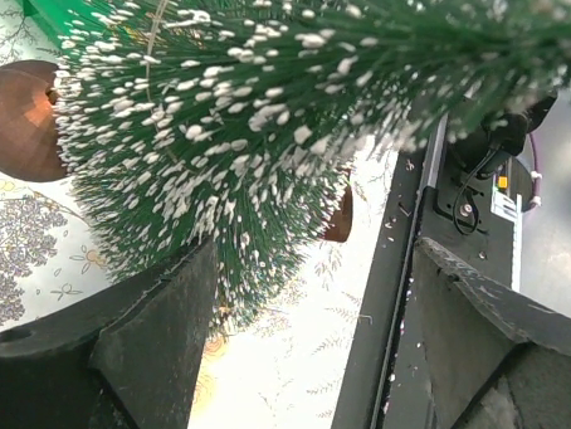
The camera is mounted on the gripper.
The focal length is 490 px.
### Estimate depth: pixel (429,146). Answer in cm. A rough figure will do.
Approximately 60 cm.

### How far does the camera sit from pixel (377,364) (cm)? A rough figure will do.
Approximately 44 cm.

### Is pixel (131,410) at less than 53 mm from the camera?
No.

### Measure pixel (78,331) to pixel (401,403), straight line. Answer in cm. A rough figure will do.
Approximately 40 cm.

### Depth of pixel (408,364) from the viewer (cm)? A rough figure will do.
Approximately 45 cm.

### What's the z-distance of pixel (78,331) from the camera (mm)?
Approximately 82 mm.

